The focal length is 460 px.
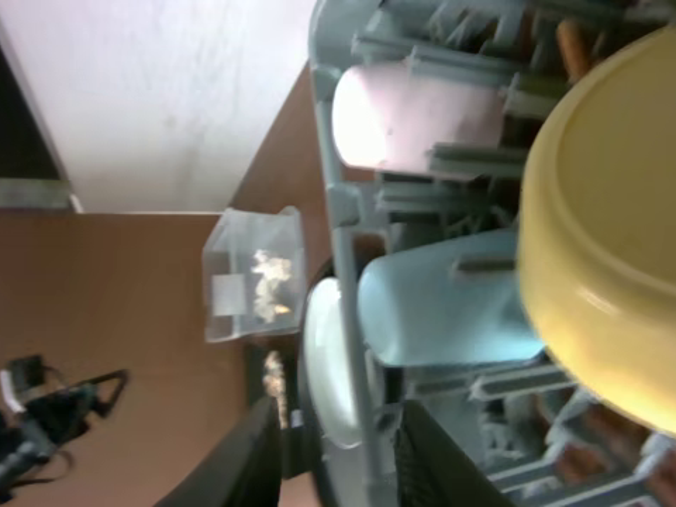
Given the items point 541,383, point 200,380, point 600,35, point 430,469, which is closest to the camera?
point 430,469

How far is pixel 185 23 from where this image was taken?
1.800ft

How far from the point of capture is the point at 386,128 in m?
0.251

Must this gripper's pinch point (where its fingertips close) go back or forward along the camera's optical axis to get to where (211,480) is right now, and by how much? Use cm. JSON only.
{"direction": "back", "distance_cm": 3.4}

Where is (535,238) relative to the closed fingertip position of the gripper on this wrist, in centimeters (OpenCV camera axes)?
(5.9, -3.9, 3.9)

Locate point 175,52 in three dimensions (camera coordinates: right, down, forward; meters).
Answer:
(-0.215, -0.265, 0.599)

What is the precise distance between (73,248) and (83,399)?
661mm

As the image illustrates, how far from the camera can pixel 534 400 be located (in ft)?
0.917

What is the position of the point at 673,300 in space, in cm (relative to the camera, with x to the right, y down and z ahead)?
(8.1, 1.1, 10.9)

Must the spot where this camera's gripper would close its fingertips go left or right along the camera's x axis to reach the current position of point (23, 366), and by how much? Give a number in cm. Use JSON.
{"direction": "left", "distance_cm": 41.0}

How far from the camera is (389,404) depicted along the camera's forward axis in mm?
281

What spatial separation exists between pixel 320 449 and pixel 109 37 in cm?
59.3

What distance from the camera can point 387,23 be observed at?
34.2cm

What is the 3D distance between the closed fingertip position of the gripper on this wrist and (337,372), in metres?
0.475

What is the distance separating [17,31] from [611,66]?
63.8cm

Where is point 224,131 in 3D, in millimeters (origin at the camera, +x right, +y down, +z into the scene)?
(-206, -221, 829)

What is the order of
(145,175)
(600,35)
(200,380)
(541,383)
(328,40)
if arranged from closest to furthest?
(600,35), (541,383), (328,40), (145,175), (200,380)

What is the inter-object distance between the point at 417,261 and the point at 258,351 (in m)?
0.744

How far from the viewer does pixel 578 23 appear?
0.221 meters

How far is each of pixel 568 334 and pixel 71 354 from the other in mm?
1190

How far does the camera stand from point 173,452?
3.608ft

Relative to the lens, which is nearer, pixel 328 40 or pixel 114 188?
pixel 328 40

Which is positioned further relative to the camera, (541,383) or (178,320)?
(178,320)

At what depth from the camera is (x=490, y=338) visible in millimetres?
243

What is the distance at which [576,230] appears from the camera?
4.83 inches

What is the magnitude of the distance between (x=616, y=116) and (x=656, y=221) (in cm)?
3.5
